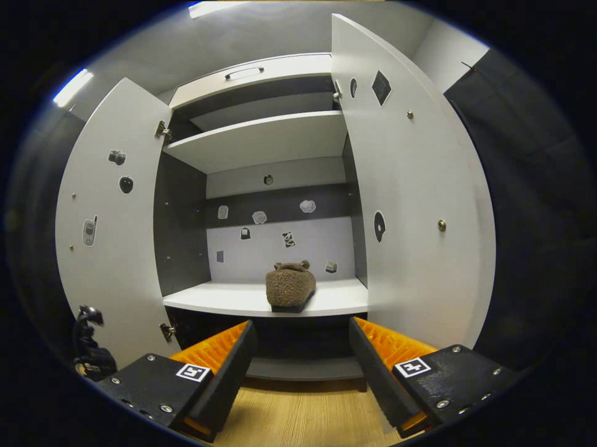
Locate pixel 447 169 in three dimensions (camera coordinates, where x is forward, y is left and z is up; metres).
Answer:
(0.090, -0.089, 0.038)

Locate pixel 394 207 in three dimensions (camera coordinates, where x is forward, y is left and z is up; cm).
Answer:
(18.7, -9.9, 1.9)

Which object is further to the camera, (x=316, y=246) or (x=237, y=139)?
(x=316, y=246)

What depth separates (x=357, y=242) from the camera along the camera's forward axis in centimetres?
56.6

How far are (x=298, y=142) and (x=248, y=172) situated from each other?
25.1cm

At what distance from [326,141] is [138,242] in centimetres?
56.9

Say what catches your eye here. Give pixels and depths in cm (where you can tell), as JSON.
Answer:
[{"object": "handle", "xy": [244, 72]}, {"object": "shelf", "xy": [222, 299], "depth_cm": 42.3}]

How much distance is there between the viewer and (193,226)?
58.5cm

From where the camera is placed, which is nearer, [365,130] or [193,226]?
[365,130]

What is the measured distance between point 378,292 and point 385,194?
6.20 inches

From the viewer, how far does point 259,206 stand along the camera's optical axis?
0.674m

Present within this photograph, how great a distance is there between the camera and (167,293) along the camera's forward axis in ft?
1.345

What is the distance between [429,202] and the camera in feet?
0.388

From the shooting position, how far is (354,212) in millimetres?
572

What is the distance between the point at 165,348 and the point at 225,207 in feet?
1.845

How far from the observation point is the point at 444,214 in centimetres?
10.1

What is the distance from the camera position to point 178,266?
18.82 inches

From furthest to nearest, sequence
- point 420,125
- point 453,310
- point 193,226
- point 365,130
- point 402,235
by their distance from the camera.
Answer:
1. point 193,226
2. point 365,130
3. point 402,235
4. point 420,125
5. point 453,310
